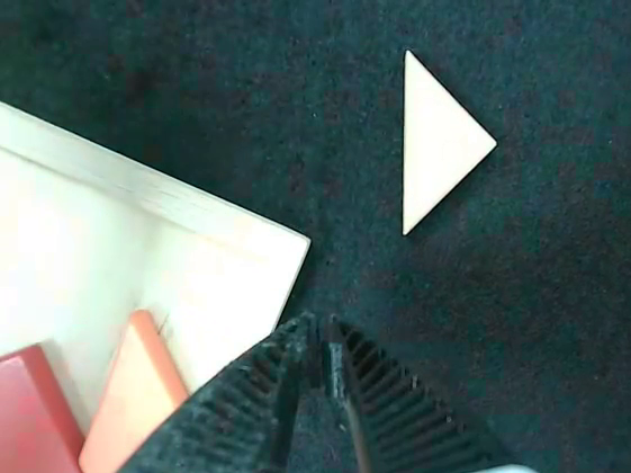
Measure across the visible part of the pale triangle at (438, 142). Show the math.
Physical size ≈ 2.5 cm
Edge pixels: (402, 142), (496, 143)
Size in the image = √((496 - 402)² + (143 - 142)²) = 94 px
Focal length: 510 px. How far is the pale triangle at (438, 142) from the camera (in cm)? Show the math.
Depth = focal length · physical size / size in the image = 510 · 2.5 / 94 = 13.6 cm
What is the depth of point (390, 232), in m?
0.148
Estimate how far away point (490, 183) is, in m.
0.146
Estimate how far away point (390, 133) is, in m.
0.144
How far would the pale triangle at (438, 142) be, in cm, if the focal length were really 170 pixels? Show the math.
Depth = focal length · physical size / size in the image = 170 · 2.5 / 94 = 4.5 cm
